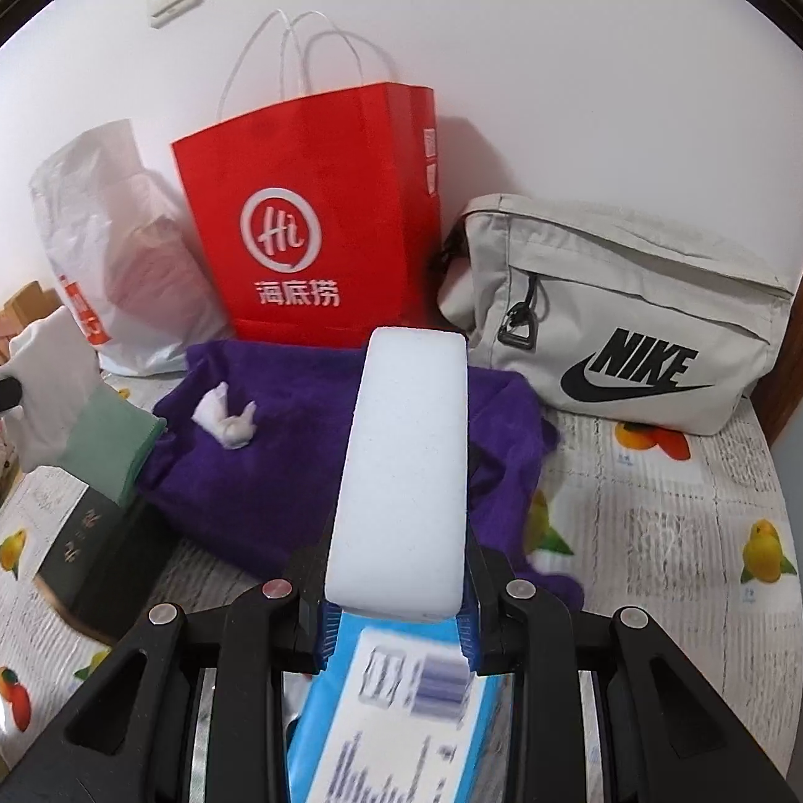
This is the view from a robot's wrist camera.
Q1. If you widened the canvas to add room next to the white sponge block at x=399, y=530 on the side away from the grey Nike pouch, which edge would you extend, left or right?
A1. left

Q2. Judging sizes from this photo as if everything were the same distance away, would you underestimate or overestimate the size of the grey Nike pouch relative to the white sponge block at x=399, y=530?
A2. underestimate

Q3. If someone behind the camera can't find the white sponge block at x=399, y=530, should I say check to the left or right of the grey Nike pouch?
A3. left

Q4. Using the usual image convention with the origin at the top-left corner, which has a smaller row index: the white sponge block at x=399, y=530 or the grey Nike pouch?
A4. the grey Nike pouch

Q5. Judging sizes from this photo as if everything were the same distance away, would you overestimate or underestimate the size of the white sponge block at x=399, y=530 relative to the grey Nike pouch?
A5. overestimate

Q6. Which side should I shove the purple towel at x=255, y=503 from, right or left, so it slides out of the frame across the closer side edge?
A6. right

